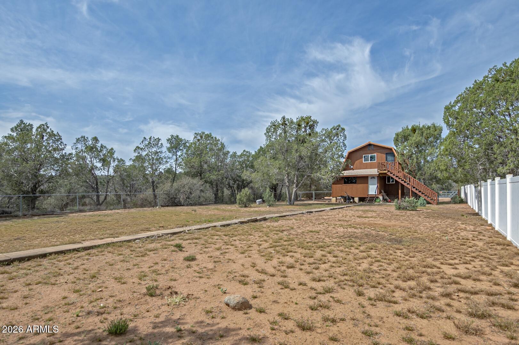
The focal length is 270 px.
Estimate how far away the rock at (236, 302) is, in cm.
348.0
